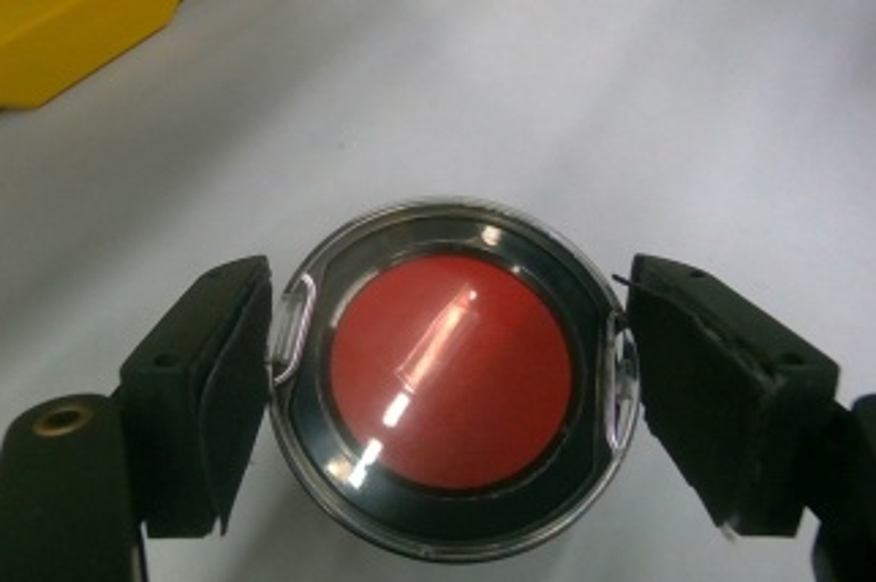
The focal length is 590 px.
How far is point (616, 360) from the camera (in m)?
0.085
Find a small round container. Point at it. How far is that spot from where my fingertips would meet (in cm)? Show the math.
Where the fingertips would meet: pixel (443, 299), depth ≈ 11.4 cm
Small round container: pixel (452, 352), depth ≈ 8.4 cm
Ahead = object depth - fingertip depth = 8.4 - 11.4 = -3.0 cm
Right of the fingertips ≈ -0.1 cm
Down from the fingertips ≈ 0.6 cm
Straight-line distance = √(ahead² + right² + down²) = √((-3.0)² + (-0.1)² + 0.6²) = 3.1 cm
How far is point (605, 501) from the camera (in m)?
0.132
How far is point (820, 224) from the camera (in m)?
0.181
